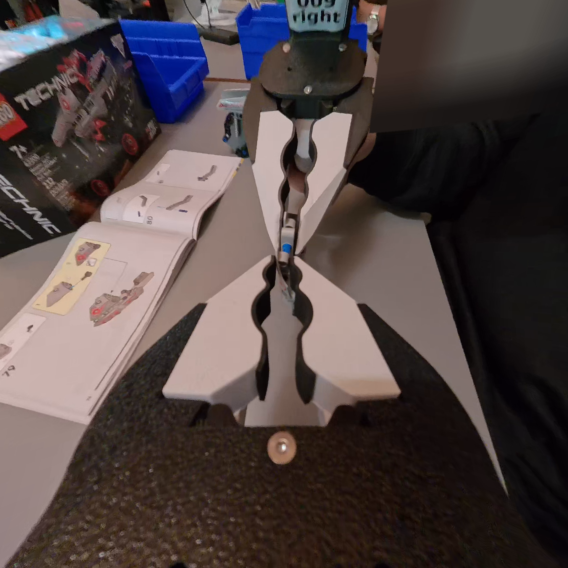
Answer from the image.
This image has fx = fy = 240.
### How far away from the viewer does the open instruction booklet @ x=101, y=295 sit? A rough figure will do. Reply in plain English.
The camera is separated from the open instruction booklet @ x=101, y=295 by 10 inches.

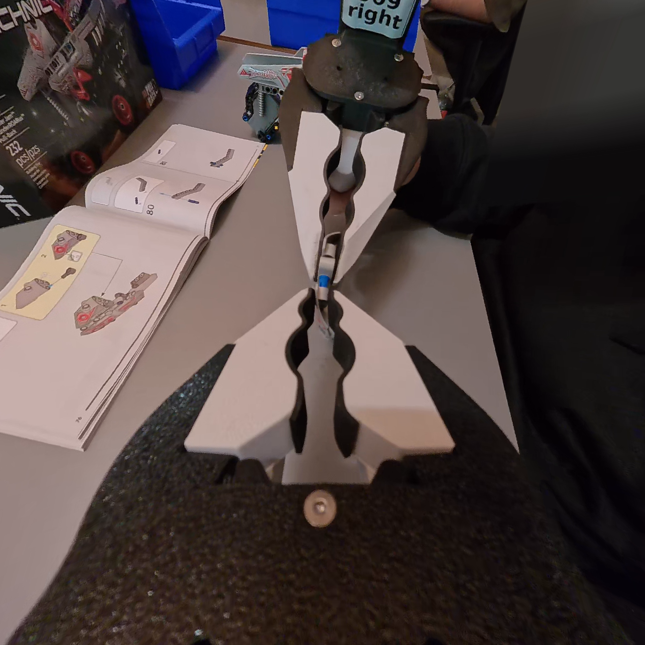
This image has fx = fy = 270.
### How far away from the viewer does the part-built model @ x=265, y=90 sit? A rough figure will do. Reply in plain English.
The camera is separated from the part-built model @ x=265, y=90 by 13 inches.

